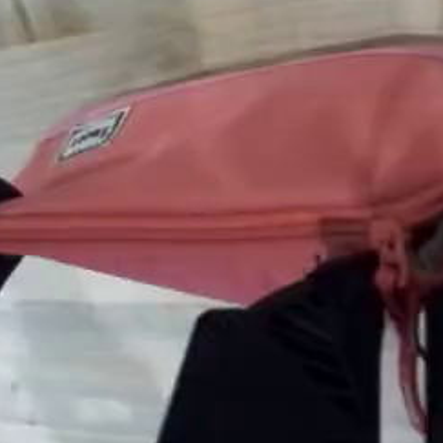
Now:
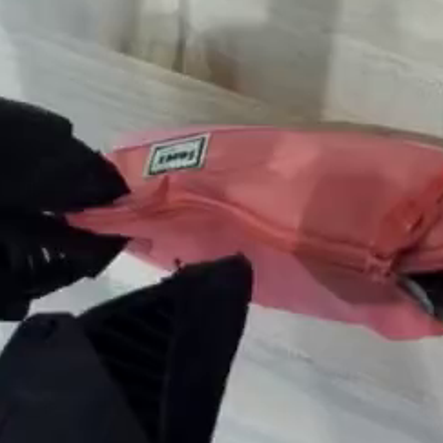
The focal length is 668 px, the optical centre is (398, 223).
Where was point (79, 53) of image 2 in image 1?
out of view
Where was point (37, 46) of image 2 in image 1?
out of view
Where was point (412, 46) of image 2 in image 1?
out of view
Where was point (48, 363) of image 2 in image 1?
on the gripper
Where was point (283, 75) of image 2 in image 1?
out of view
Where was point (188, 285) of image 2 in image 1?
on the gripper
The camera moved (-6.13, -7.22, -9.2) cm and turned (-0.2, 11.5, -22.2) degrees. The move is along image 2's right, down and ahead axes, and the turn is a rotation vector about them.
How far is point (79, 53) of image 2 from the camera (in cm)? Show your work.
In image 1: out of view, so can't triangulate
Depth ≈ 38.1 cm
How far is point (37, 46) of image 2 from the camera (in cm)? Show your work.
In image 1: out of view, so can't triangulate
Depth ≈ 38.7 cm
